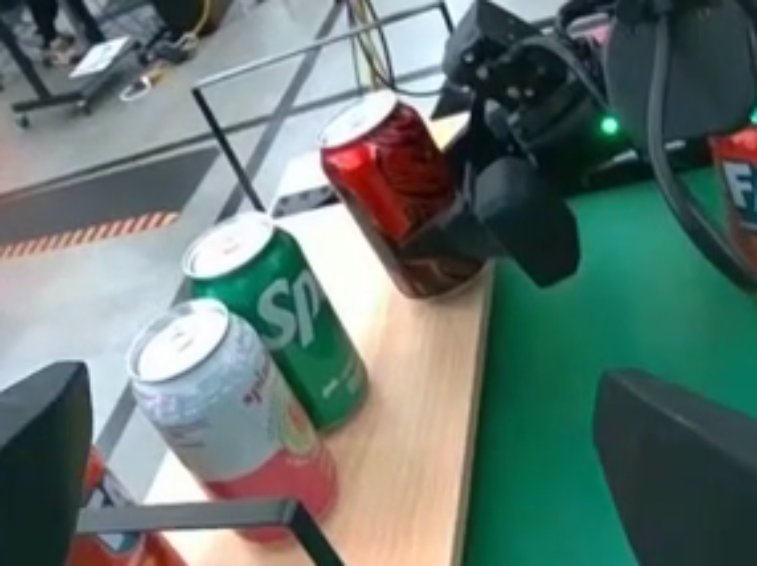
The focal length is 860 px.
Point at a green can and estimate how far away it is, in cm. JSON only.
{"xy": [244, 260], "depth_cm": 43.5}
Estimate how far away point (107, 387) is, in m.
2.306
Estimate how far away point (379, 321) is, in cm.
55.6
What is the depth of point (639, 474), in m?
0.095
